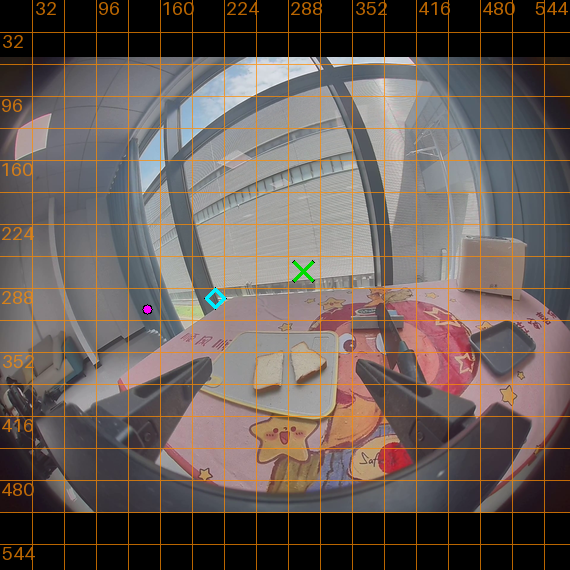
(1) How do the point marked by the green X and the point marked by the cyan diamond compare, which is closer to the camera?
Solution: the point marked by the green X
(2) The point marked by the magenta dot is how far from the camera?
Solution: approx. 168.1 centimetres
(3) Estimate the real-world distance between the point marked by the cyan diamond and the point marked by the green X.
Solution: approx. 94.1 centimetres
